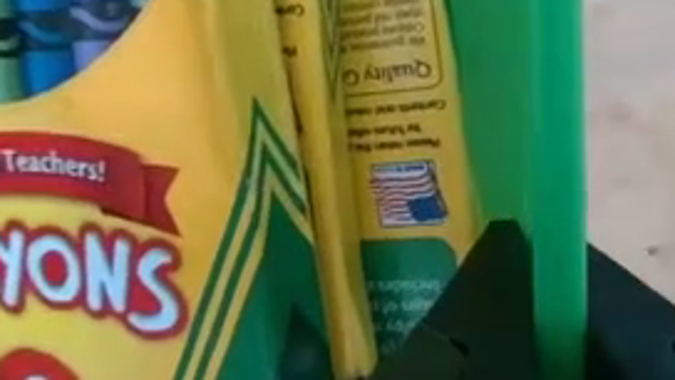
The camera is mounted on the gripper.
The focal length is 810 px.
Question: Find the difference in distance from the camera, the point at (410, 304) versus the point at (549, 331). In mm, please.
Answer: 60 mm

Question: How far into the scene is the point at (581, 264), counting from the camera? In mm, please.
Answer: 75 mm

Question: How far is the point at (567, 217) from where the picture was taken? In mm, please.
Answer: 75 mm

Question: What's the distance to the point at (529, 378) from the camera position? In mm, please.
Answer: 65 mm

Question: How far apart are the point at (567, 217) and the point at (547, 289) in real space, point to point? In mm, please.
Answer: 7 mm

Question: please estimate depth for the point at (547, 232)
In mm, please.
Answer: 75 mm

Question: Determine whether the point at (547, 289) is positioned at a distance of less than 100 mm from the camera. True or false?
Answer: true

